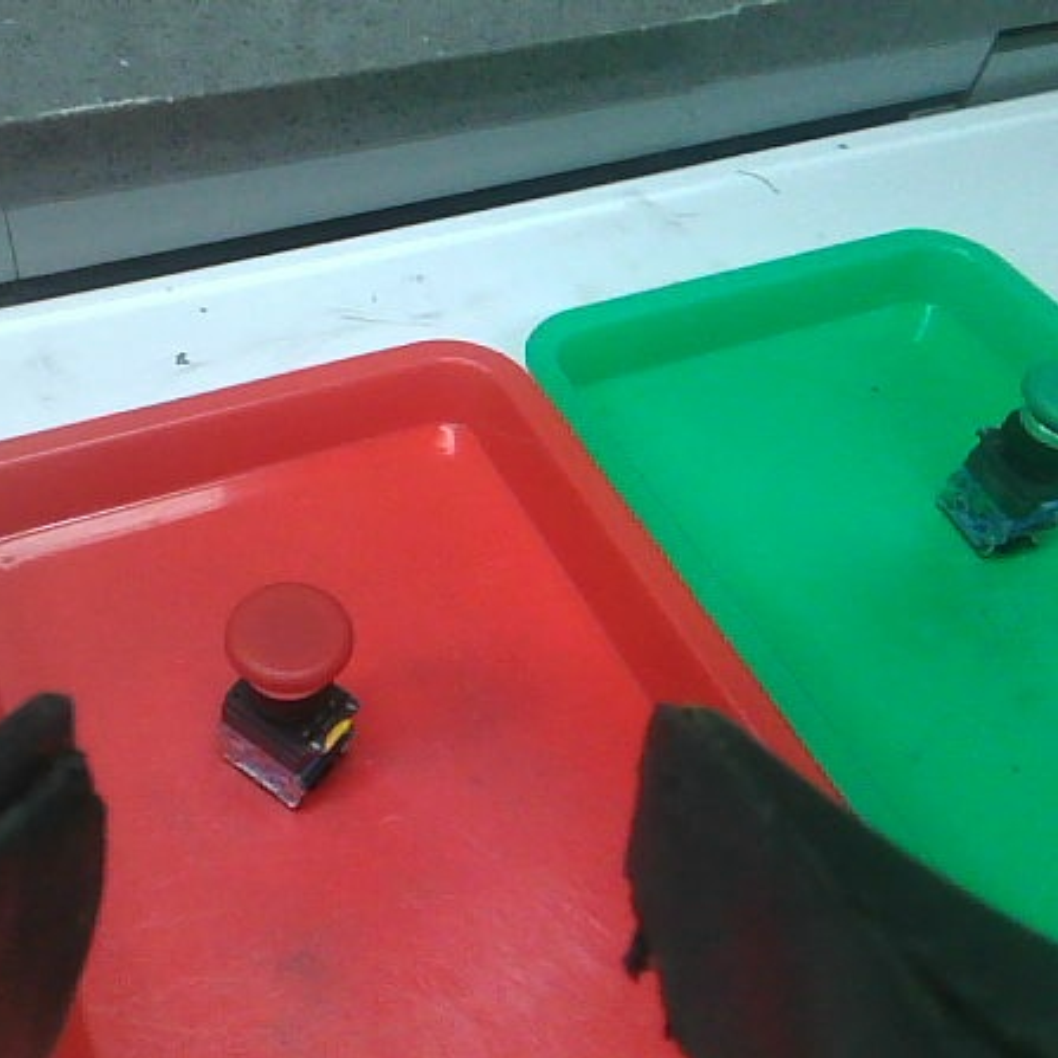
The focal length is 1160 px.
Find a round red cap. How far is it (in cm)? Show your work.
Position in the image: (292, 628)
Opposite edges: (247, 680), (331, 596)
Size in pixels = sqrt((331 - 247)**2 + (680 - 596)**2) = 119 px
Actual size ~ 3.6 cm
Distance = focal length * actual size / size in pixels = 1160 * 3.6 / 119 = 35.1 cm
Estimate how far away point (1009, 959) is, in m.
0.073
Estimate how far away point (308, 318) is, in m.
0.554
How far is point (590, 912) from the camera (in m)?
0.370
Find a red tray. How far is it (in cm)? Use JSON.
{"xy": [403, 947], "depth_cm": 35.9}
